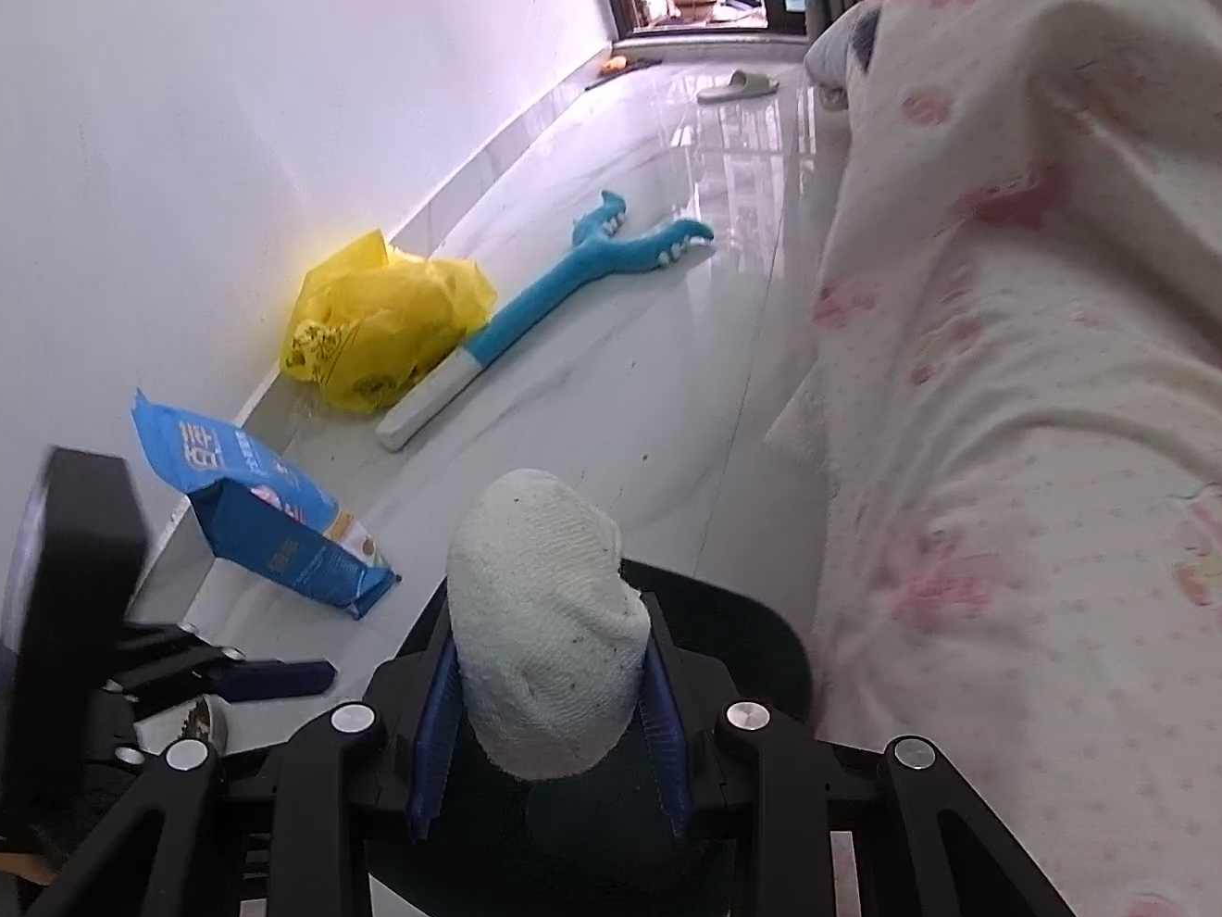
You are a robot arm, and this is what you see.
With the gripper opened to 8 cm, will the white sock fit between the fingers?
Answer: yes
Based on this photo, what's the distance between the white sock @ (548, 624) and the blue tissue pack @ (260, 511)? Tell me briefly.
Answer: roughly 50.0 cm
Depth of the blue tissue pack from the viewer? Tell me briefly.
Answer: Roughly 50.5 cm from the viewpoint.
